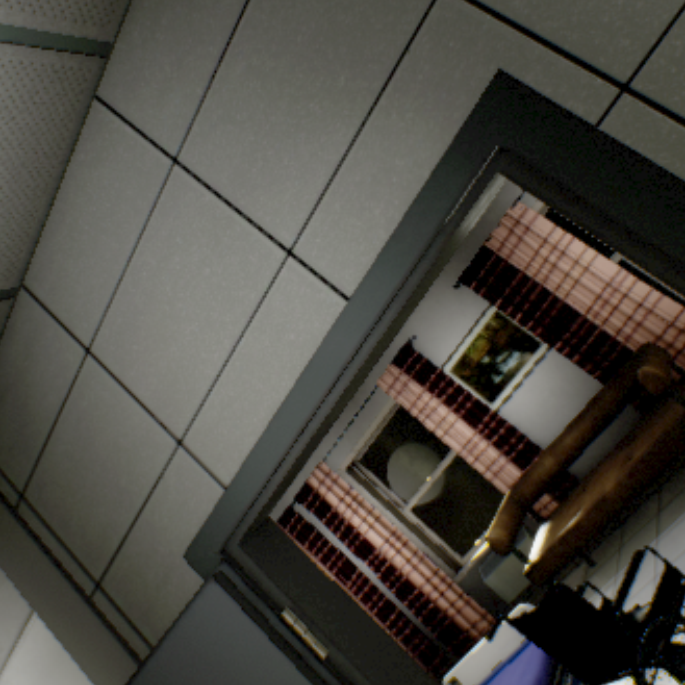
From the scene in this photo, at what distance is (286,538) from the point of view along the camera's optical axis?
2.43 m

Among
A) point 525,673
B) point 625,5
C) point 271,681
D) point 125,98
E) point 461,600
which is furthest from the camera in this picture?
point 461,600

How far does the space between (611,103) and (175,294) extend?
1.37 metres

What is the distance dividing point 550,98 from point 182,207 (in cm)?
113

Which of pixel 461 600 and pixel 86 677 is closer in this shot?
pixel 86 677

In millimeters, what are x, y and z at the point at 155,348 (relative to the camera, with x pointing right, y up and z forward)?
(-641, -11, 2237)

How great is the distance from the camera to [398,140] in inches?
66.3

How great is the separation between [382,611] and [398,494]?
1.35 metres

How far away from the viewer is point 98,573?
2.65 meters

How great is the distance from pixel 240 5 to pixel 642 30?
3.41 feet

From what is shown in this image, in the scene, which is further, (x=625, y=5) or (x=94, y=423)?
(x=94, y=423)

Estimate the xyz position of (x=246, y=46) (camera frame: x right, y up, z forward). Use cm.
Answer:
(-28, 85, 179)

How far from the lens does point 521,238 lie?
20.9 feet

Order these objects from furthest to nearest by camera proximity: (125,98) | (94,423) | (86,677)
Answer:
(86,677) > (94,423) > (125,98)

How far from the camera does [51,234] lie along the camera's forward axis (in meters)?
2.32

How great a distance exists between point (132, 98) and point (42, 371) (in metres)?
1.13

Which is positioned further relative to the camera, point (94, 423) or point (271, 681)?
point (94, 423)

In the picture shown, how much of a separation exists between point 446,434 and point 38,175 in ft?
18.8

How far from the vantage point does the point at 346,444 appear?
8045 millimetres

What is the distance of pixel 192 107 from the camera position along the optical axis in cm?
192

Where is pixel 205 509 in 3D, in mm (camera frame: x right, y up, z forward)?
(-474, -547, 2318)

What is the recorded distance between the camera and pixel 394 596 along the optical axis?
8308mm

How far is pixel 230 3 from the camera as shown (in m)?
1.78
